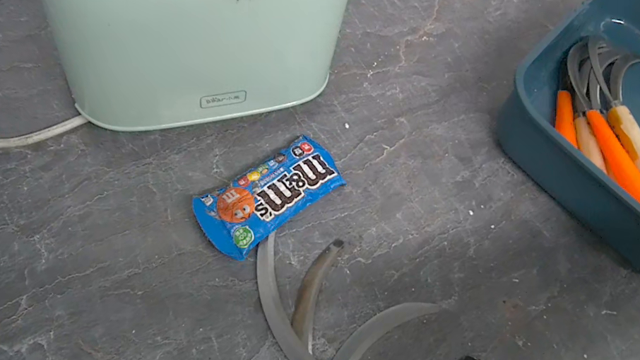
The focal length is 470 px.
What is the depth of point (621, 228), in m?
0.427
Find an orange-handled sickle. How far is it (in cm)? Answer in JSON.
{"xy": [618, 159], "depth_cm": 46.6}
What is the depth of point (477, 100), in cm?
52.3
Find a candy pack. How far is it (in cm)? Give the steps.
Pixel: (241, 212)
Opposite edges: (206, 235), (334, 162)
Apparent size = √((334 − 206)² + (235 − 162)²) = 147 px
True size ≈ 12.4 cm
Depth = focal length × true size / apparent size = 470 × 12.4 / 147 = 39.6 cm
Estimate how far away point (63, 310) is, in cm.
33.3
